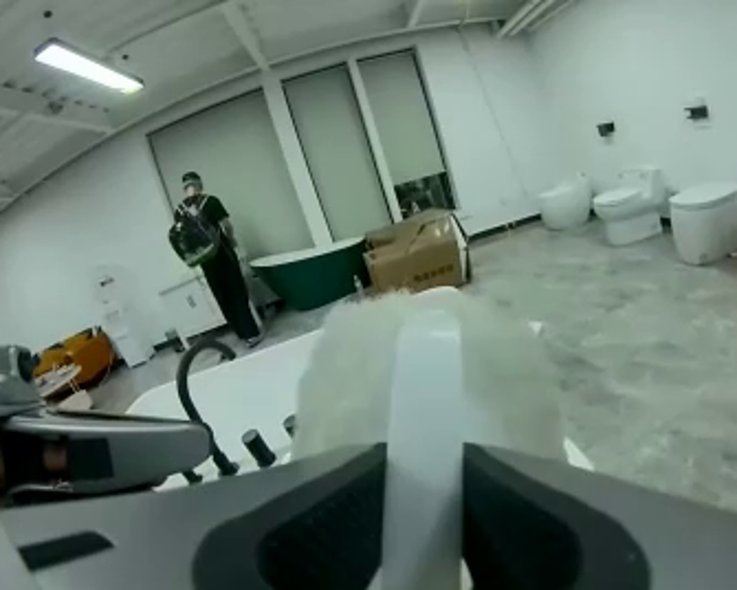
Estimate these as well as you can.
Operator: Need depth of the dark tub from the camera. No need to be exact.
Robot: 3.4 m
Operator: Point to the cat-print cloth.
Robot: I don't see any cat-print cloth in this image.
